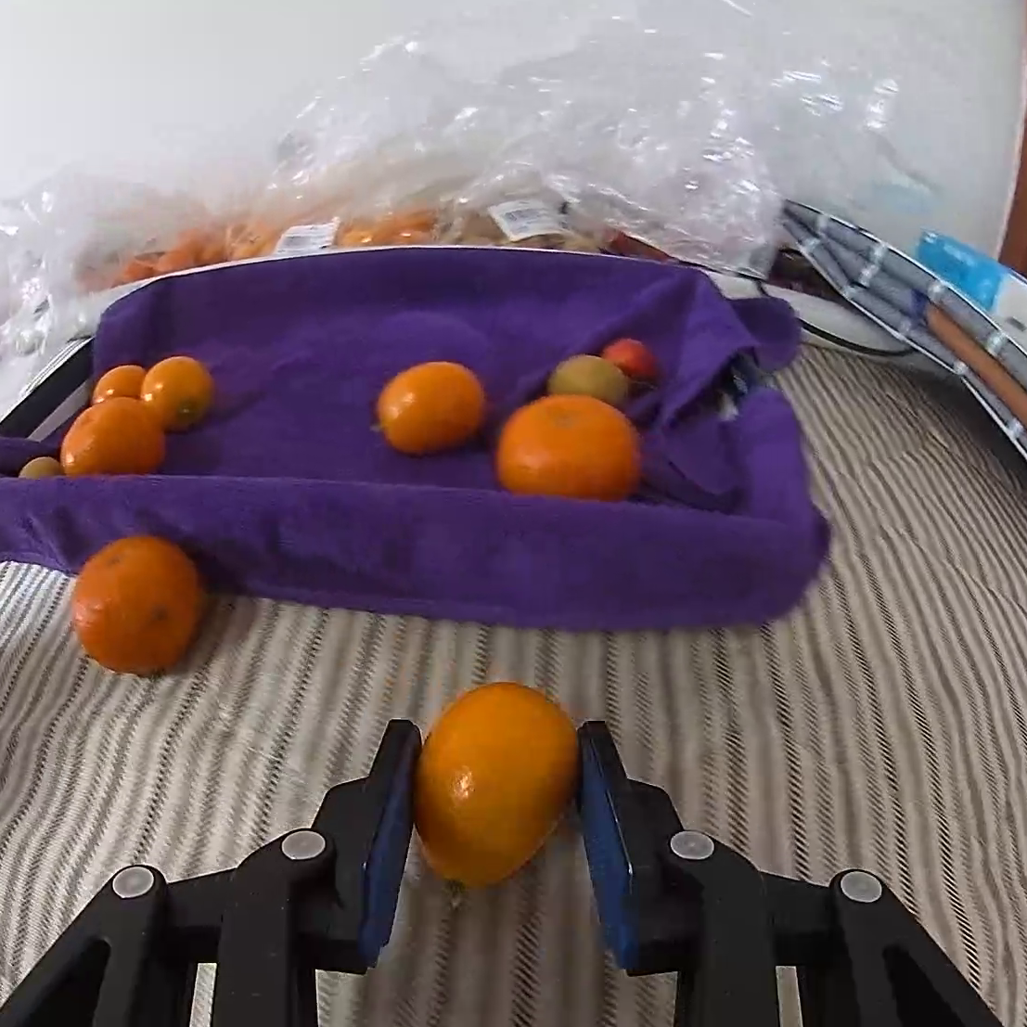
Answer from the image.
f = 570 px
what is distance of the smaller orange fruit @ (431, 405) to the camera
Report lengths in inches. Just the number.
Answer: 7.1
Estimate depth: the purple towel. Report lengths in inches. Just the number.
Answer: 5.4
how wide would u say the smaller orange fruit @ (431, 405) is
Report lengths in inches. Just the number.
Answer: 1.4
